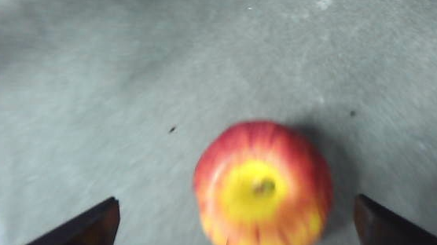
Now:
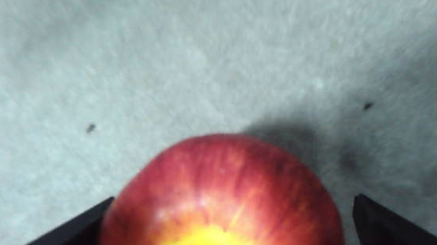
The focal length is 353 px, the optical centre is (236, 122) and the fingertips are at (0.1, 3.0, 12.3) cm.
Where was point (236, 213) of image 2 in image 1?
[270, 152]
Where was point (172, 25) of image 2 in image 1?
[227, 64]
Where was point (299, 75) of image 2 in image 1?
[309, 95]
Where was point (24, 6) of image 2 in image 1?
[131, 52]
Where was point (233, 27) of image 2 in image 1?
[266, 65]
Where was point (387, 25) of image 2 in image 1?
[365, 63]
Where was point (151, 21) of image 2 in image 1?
[213, 61]
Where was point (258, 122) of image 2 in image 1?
[283, 124]
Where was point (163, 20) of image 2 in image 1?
[221, 61]
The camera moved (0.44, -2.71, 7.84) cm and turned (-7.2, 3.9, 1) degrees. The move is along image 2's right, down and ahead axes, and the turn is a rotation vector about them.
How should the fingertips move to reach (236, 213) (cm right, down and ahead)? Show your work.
Same point in image 1: (270, 152)
Lens distortion: small
With the camera's turn undone = (270, 152) rotated by (7.2, -3.9, -1) degrees = (246, 107)
Shift in y = 107 - 213 = -106 px
Pixels from centre = 107 - 122 = -15 px
Depth = (focal length × move down - pixels from centre × move ahead) / shift = (353 × (-2.71) - (-15) × 7.84) / (-106) = (-956.63 - (-117.6)) / (-106) = -839.03 / (-106) = 7.9 cm
Right of the camera = (x - centre x) × depth / focal length = (236 - 236) × 7.9 / 353 = 0.0 cm
Down from the camera = (y - centre y) × depth / focal length = (213 - 122) × 7.9 / 353 = 2.0 cm
Offset = (right, down, depth) - fingertips = (0.0, 2.0, 7.9) - (0.1, 3.0, 12.3) = (-0.1, -1.0, -4.4) cm
Between the fingers? no
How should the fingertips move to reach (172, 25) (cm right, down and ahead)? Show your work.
Same point in image 1: (227, 64)
Lens distortion: small
With the camera's turn undone = (227, 64) rotated by (7.2, -3.9, -1) degrees = (201, 17)
Shift in x = 201 - 172 = 29 px
Pixels from centre = 201 - 236 = -35 px
Depth = (focal length × move right - pixels from centre × move ahead) / shift = (353 × 0.44 - (-35) × 7.84) / 29 = (155.32 - (-274.4)) / 29 = 429.72 / 29 = 14.8 cm
Right of the camera = (x - centre x) × depth / focal length = (172 - 236) × 14.8 / 353 = -2.7 cm
Down from the camera = (y - centre y) × depth / focal length = (25 - 122) × 14.8 / 353 = -4.1 cm
Offset = (right, down, depth) - fingertips = (-2.7, -4.1, 14.8) - (0.1, 3.0, 12.3) = (-2.8, -7.1, 2.5) cm
Between the fingers? no
